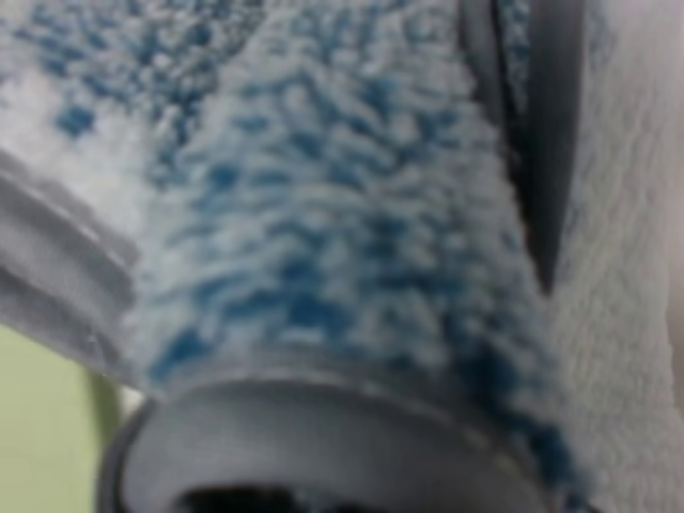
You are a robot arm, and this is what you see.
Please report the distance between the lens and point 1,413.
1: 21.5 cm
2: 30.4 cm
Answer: 1
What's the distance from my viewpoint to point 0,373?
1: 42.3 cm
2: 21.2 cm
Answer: 2
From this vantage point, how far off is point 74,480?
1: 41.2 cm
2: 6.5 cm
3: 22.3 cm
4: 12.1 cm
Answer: 3
